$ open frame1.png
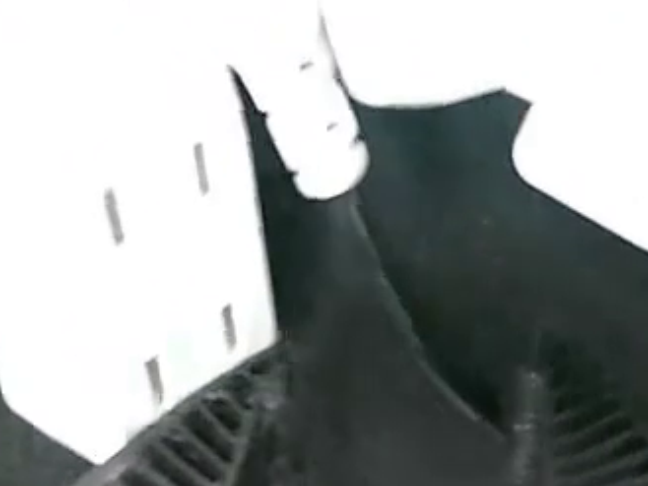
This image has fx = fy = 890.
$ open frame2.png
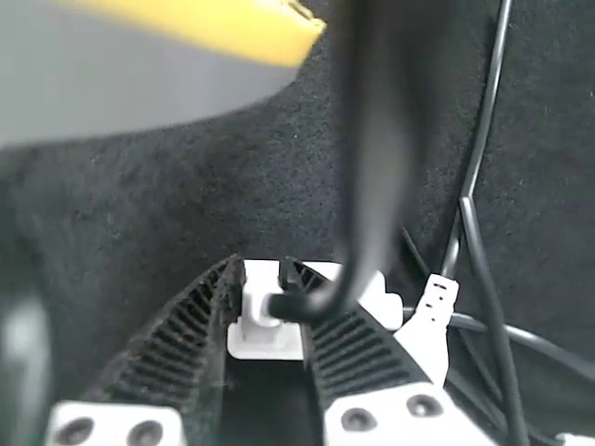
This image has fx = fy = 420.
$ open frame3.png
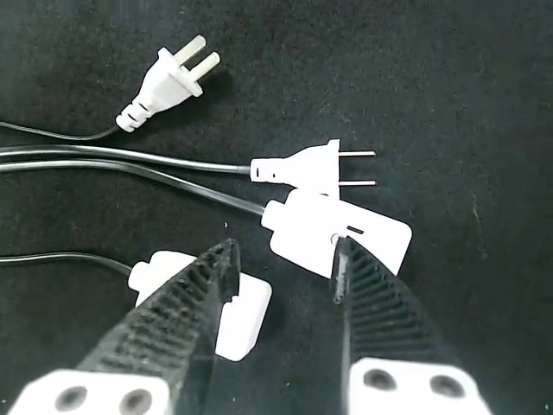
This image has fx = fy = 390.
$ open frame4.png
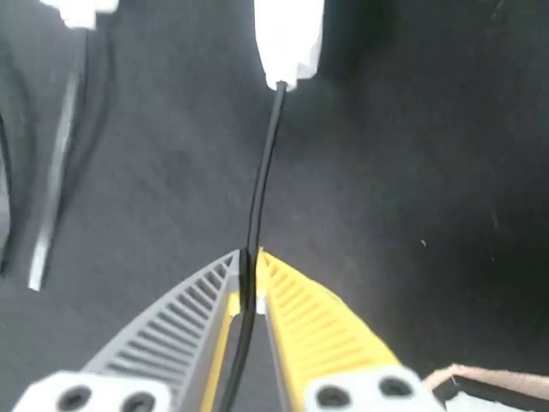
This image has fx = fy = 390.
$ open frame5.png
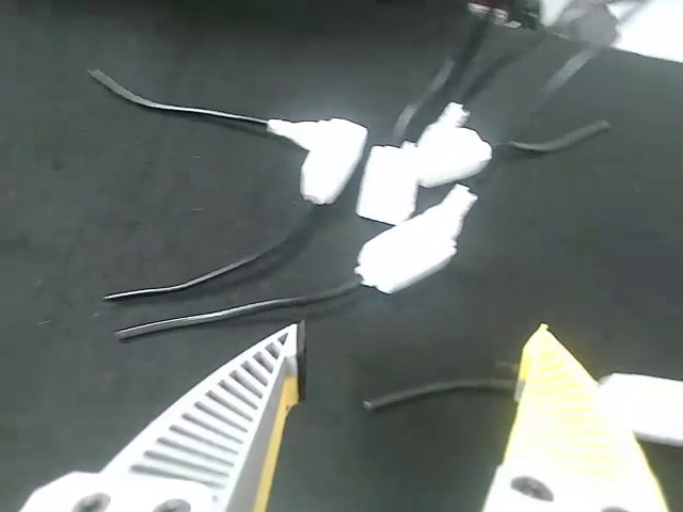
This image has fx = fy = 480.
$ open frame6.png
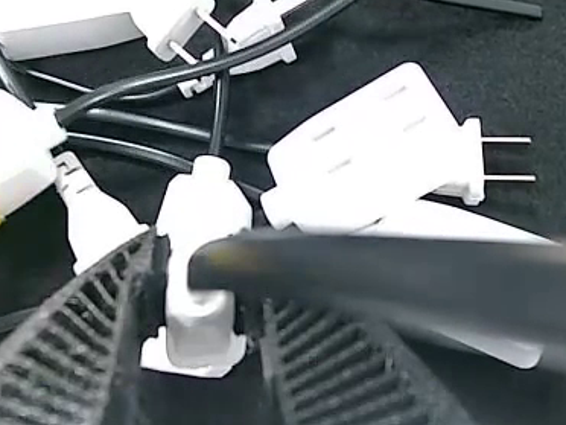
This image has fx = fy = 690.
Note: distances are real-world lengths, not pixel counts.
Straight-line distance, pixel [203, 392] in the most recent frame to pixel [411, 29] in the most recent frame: 13.2 cm.
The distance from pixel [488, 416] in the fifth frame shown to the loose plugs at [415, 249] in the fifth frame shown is 10.0 cm.
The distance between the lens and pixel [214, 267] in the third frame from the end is 11.7 cm.
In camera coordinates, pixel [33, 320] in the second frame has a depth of 13.1 cm.
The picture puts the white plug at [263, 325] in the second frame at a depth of 12.2 cm.
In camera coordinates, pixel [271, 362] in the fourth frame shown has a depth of 19.1 cm.
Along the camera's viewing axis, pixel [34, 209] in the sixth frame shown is 20.4 cm out.
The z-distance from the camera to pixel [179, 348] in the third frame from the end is 8.6 cm.
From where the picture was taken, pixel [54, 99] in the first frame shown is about 8.5 cm away.
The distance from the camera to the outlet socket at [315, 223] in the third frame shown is 14.9 cm.
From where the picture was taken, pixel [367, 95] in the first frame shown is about 9.5 cm away.
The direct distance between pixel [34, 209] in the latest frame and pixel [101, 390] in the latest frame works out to 12.6 cm.
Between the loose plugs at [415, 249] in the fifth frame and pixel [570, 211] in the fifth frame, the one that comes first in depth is the loose plugs at [415, 249] in the fifth frame.
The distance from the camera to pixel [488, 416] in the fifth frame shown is 26.5 cm.
